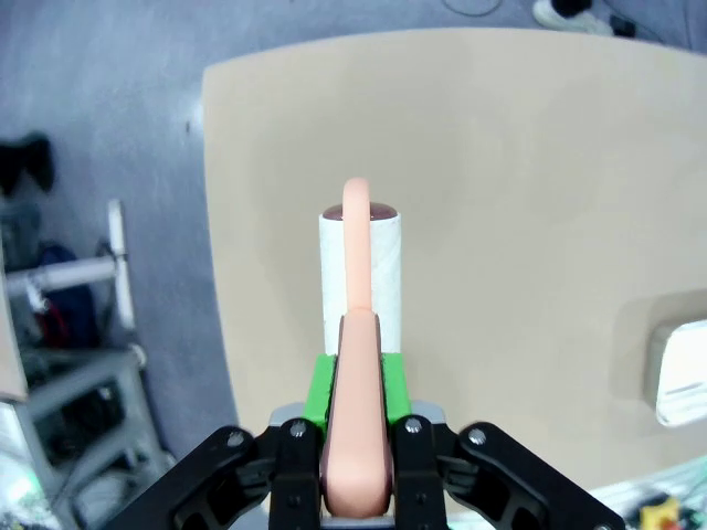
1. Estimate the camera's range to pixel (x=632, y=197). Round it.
Close to 38cm.
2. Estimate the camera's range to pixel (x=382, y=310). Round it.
Close to 20cm.
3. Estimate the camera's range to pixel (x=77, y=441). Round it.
Close to 126cm.
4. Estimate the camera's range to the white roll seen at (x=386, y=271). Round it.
Close to 19cm.
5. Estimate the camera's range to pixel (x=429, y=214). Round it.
Close to 42cm.
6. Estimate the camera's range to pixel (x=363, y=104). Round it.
Close to 41cm.
